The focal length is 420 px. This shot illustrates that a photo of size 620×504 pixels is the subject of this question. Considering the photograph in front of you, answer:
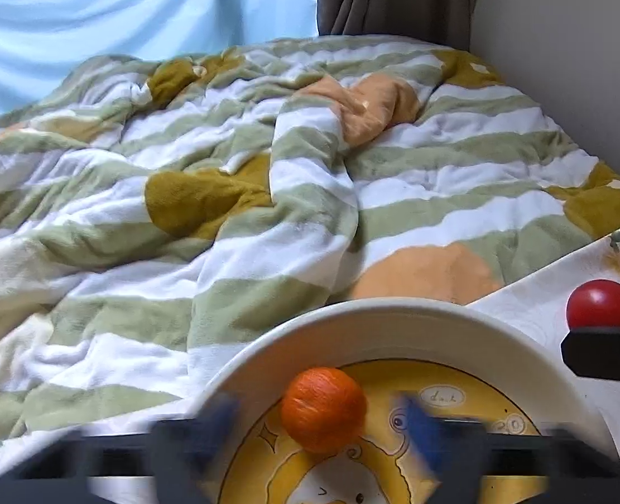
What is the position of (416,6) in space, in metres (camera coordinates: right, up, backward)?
(0.311, 0.754, -1.073)

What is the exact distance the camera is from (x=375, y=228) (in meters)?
0.531

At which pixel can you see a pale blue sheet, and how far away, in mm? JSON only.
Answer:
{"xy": [94, 17], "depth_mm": 949}

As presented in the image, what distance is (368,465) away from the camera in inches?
6.41

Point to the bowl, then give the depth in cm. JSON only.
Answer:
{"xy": [428, 327], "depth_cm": 18.5}

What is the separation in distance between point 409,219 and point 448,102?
34.3 cm

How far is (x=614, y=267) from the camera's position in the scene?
24.9 cm

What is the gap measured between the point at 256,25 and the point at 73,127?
2.389ft

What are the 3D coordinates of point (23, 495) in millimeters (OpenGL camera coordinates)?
(-54, -43, -53)

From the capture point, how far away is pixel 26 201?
0.562 m

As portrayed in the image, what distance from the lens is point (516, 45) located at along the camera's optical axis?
902mm

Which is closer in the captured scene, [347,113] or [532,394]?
[532,394]

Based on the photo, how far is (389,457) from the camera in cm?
16.5

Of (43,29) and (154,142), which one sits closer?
(154,142)

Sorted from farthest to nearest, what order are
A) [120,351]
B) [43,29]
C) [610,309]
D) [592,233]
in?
[43,29] > [592,233] > [120,351] > [610,309]

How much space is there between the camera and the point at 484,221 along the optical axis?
47.9 cm

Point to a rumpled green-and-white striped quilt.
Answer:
[262,185]

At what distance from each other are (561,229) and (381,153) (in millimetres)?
310

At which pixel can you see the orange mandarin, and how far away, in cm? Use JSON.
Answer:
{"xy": [325, 409], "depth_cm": 15.6}

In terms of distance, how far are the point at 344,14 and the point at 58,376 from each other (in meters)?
1.141

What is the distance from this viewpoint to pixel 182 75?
2.716ft
